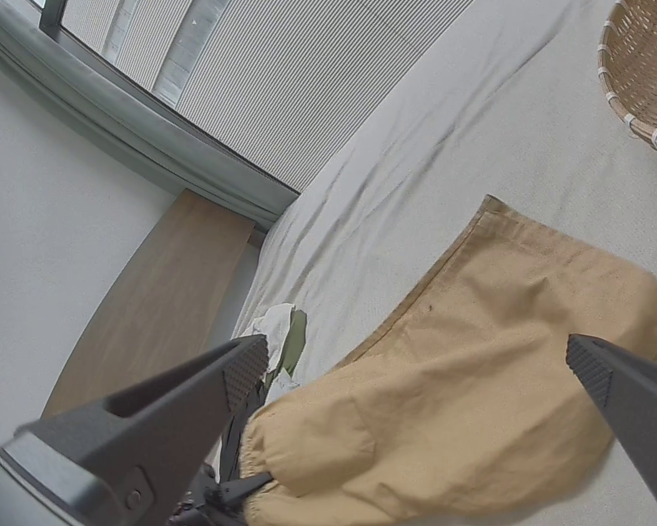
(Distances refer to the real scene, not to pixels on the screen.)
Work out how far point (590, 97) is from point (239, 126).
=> Approximately 1.44m
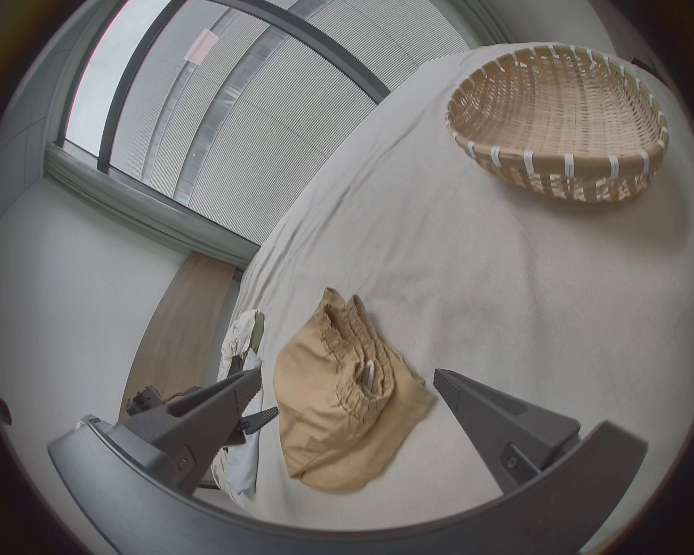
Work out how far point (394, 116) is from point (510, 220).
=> Approximately 0.61m
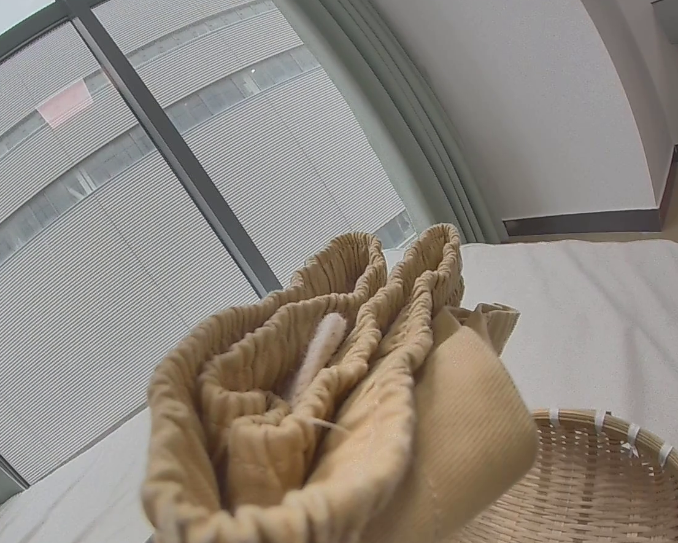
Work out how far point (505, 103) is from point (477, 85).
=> Approximately 0.13m
